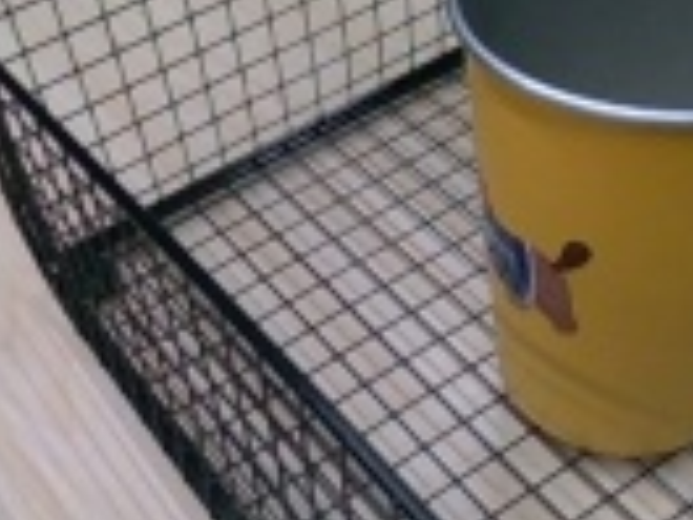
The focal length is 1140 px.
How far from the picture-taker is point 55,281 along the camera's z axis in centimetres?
34.6

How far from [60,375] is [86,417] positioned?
0.020 metres

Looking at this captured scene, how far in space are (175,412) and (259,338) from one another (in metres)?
0.120

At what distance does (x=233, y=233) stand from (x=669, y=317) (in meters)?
0.158

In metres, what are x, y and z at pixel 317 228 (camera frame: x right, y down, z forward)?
(-0.010, -0.009, 0.361)

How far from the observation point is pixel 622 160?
0.209m

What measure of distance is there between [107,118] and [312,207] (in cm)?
9.7

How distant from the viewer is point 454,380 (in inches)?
12.36

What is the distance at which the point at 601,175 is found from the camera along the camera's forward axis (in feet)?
0.703

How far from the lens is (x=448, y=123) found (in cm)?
39.2

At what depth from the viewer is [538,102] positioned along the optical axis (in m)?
0.209

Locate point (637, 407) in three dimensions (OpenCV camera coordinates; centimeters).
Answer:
(6.4, 3.3, 26.7)

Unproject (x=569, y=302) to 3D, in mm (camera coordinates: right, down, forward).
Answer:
(45, 9, 247)

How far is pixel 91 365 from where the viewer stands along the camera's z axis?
33.0cm

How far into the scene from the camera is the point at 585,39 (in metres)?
0.281

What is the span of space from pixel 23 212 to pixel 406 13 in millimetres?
175

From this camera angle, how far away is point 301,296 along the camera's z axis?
0.340 meters

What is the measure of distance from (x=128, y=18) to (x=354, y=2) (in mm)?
91
